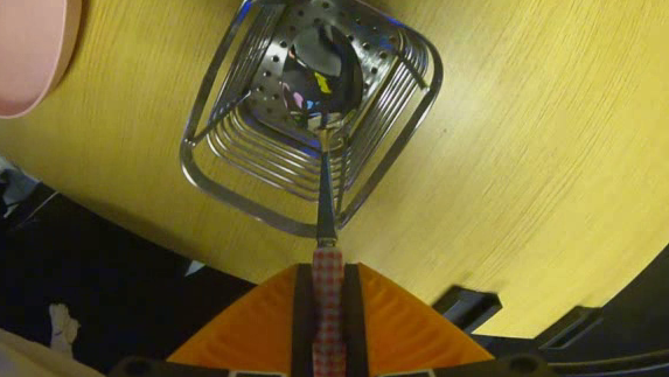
How far apart are the pink plate at (x=36, y=29) and the spot at (x=169, y=11) in real space, point to point?
About 124 mm
Along the viewing direction, how far away is the wooden table at (x=535, y=75)?
About 209 mm
What's the camera depth reading for the spot at (x=295, y=216)?
About 275 mm
Estimate the distance from the camera to the pink plate at (x=36, y=29).
About 201 mm
distance from camera to the spot at (x=555, y=26)?
About 190 mm
Give me the difference in range between the spot at (x=148, y=225) and the spot at (x=169, y=11), the first being farther.
About 100 mm
